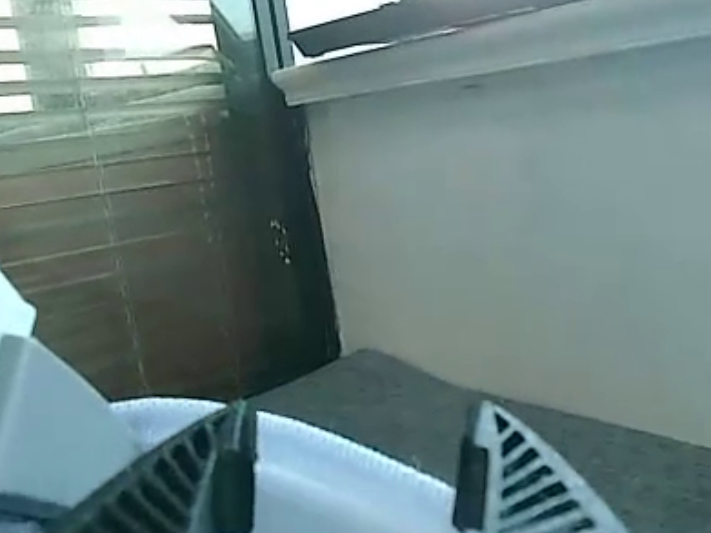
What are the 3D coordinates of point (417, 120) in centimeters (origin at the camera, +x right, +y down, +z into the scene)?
(4.9, -11.5, 65.1)

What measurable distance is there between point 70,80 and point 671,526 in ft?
1.763

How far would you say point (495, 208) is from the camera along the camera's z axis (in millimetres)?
611

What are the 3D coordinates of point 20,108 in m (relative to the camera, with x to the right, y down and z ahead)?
(-0.264, -0.125, 0.641)

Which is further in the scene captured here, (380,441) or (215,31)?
(215,31)

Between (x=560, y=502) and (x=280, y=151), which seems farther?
(x=280, y=151)

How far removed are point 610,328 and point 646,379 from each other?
0.040 meters

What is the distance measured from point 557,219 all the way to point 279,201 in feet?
0.946

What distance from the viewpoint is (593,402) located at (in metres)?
0.576

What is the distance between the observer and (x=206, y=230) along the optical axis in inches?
28.64

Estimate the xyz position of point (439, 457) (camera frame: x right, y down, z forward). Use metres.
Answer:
(0.055, 0.126, 0.543)

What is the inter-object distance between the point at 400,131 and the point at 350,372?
8.66 inches

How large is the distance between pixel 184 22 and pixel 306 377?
33.2 cm

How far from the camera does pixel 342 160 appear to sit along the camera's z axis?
742mm

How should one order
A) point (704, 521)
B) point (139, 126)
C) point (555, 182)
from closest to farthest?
point (704, 521)
point (555, 182)
point (139, 126)

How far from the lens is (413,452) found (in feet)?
1.830

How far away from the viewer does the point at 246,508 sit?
0.118 m

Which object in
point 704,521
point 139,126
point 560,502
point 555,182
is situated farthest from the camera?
point 139,126

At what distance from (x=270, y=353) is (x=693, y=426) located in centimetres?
38.4

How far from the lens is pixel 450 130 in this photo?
2.056ft

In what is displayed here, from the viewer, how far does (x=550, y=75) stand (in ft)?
1.770

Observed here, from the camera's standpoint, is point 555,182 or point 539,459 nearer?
point 539,459

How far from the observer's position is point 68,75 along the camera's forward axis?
65.9cm
